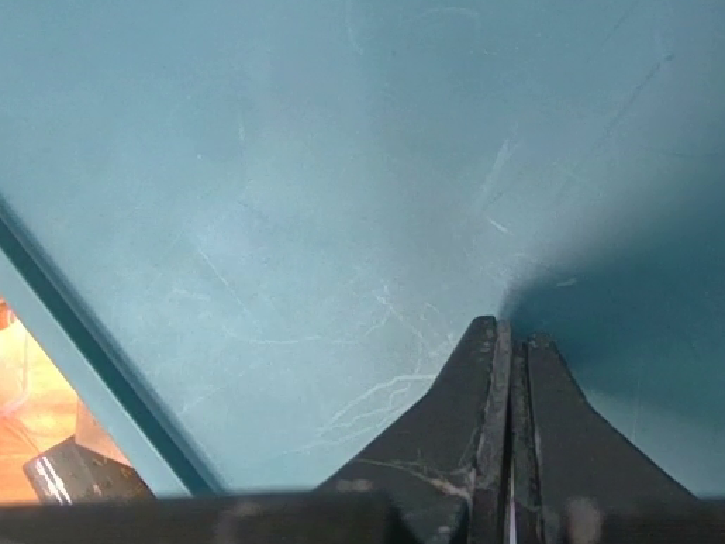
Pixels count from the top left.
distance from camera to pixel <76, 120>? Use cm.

18.9 centimeters

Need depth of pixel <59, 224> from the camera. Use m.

0.196 meters

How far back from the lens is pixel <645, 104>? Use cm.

14.0 centimeters

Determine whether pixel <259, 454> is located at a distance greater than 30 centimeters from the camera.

No

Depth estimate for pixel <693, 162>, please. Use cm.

13.9 centimeters

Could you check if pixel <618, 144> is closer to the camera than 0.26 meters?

Yes

